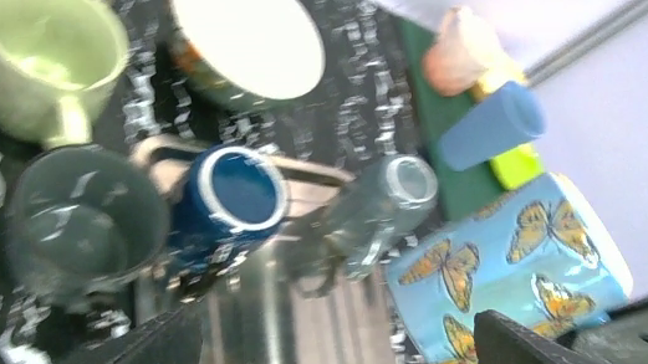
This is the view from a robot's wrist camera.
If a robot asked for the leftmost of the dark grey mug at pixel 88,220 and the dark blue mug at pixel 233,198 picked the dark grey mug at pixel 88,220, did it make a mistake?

no

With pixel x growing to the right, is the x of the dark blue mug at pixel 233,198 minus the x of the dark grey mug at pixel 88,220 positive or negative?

positive

